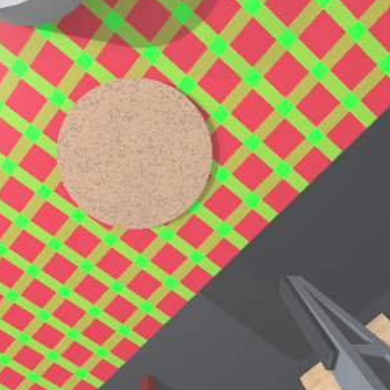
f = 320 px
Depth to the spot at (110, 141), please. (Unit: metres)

0.189

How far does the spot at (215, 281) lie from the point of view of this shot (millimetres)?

1088

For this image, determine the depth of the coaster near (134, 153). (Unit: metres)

0.194

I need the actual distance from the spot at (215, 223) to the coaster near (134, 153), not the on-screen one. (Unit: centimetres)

7.5

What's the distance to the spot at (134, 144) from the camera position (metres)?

0.192

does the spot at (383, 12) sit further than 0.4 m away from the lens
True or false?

false

